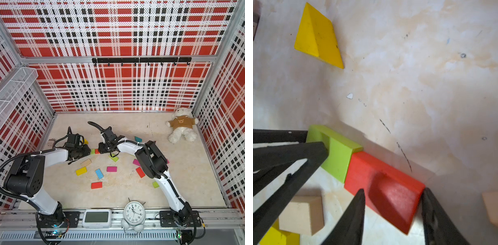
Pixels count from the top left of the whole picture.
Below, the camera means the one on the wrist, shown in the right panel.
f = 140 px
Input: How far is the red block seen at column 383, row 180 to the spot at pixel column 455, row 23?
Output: 0.112 m
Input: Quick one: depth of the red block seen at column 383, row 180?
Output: 0.098 m
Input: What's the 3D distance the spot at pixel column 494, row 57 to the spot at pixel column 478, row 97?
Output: 0.023 m
